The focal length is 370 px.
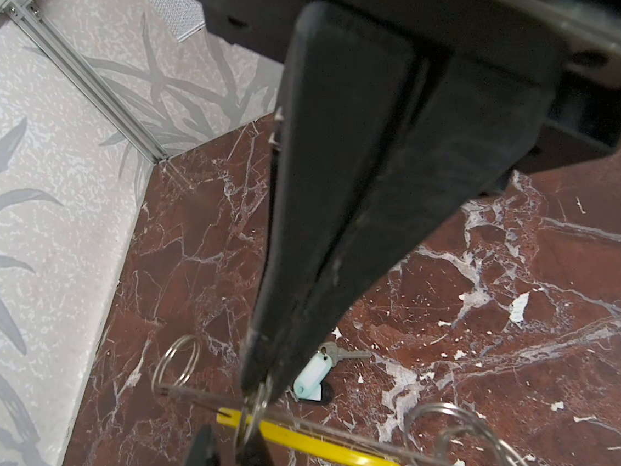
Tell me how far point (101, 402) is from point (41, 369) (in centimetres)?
11.1

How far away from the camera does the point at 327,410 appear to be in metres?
0.368

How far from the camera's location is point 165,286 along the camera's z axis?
54.9cm

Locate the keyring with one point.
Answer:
[422, 459]

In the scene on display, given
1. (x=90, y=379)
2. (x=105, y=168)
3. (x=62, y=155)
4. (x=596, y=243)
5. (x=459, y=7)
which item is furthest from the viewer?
(x=105, y=168)

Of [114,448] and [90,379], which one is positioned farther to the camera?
[90,379]

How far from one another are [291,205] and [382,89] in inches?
1.00

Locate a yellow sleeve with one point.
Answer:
[319, 444]

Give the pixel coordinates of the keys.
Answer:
[310, 373]

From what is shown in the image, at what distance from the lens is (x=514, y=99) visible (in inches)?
2.85

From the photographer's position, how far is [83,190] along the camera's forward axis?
2.036 feet

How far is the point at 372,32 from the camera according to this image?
68 mm

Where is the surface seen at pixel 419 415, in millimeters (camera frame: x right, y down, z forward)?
(88, 145, 342)

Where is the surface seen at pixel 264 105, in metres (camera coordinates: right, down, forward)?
(-0.099, -0.244, 0.757)

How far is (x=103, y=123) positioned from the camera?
70.0cm

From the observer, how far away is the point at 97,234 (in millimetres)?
630

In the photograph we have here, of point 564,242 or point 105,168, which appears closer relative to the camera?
point 564,242

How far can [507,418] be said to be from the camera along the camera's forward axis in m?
0.322

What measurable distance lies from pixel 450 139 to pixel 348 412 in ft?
1.104

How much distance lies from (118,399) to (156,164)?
474mm
